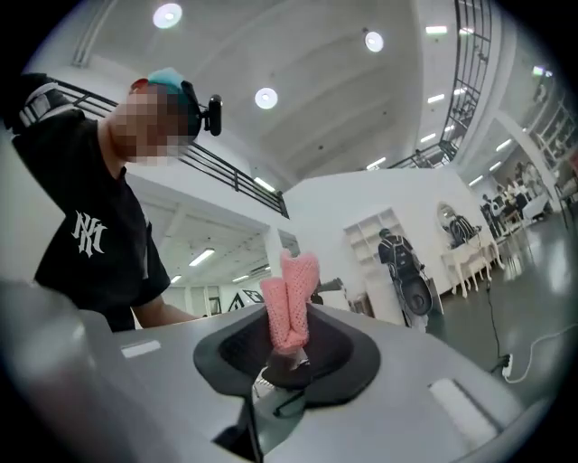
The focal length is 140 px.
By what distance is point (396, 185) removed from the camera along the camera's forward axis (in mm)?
2243

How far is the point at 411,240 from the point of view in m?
1.951

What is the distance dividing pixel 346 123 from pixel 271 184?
11.895 ft

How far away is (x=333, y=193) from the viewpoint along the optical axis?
2956 millimetres

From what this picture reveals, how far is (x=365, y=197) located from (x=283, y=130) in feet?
11.658

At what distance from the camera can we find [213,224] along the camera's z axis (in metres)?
2.375

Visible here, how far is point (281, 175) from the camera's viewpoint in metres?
4.729

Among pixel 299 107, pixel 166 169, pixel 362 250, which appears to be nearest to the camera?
pixel 166 169

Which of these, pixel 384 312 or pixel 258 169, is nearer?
pixel 384 312

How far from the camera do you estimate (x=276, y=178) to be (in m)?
4.832

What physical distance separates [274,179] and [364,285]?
438.3cm

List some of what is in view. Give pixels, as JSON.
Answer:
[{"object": "cloth", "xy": [289, 308]}]

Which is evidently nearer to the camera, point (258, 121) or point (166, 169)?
point (166, 169)

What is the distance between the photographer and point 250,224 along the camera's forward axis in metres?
2.277

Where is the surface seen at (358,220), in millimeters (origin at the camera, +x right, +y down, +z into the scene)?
(1415, -293, 2578)

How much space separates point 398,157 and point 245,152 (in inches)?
285.29

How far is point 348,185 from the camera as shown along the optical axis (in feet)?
9.192

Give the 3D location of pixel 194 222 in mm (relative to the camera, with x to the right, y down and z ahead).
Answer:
(-1660, -226, 2149)
